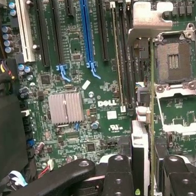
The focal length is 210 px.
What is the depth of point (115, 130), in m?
0.305
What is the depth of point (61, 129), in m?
0.301
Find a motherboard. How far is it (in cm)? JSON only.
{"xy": [104, 83], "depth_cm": 29.6}
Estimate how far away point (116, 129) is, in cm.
30.5
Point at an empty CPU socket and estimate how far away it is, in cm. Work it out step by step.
Pixel: (172, 58)
Endpoints: (171, 41), (174, 82)
Size in pixels = sqrt((174 - 171)^2 + (82 - 41)^2) = 41 px
True size ≈ 5.7 cm
Distance from the camera = focal length * true size / size in pixels = 210 * 5.7 / 41 = 29.2 cm
